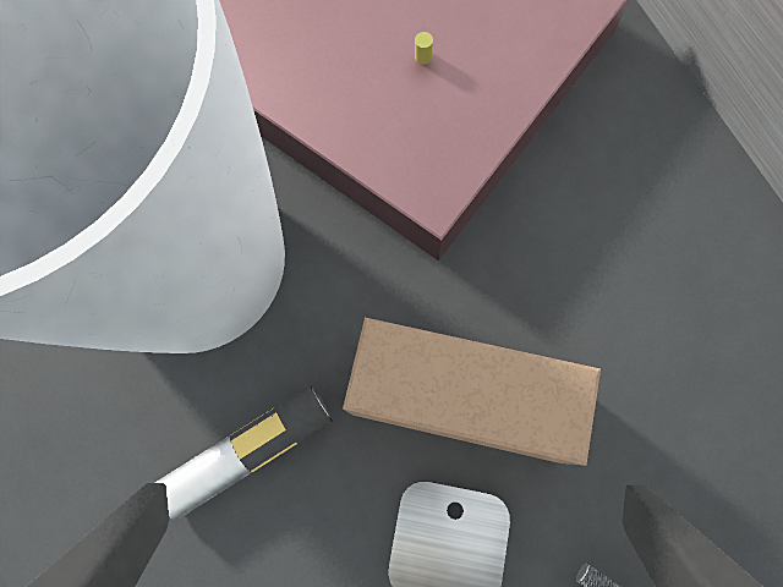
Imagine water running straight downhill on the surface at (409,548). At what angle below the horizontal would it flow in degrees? 0 deg
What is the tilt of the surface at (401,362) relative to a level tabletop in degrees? 0 deg
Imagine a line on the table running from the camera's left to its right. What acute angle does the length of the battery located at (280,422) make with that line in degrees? 32 deg
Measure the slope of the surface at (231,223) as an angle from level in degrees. 85 deg
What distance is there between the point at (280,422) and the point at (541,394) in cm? 6 centimeters
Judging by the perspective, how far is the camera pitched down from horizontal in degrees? 76 deg
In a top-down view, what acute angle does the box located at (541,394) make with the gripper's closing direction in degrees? 13 deg
